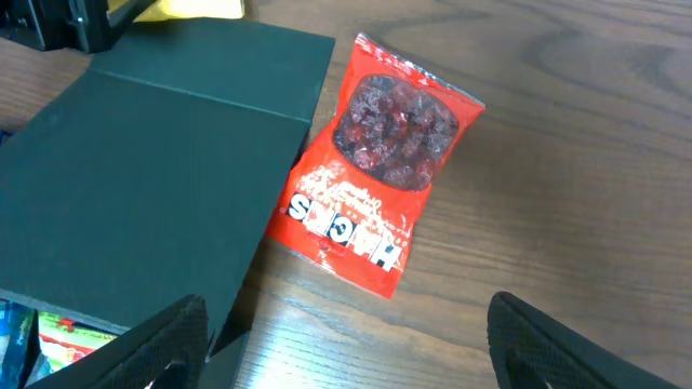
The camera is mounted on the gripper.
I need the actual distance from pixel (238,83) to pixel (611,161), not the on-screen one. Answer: 30.7 centimetres.
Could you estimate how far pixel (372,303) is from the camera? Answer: 26.3 centimetres.
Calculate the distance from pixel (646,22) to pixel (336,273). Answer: 32.9 centimetres.
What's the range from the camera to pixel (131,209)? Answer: 22.6 centimetres.
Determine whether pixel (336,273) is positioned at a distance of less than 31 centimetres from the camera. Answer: Yes.
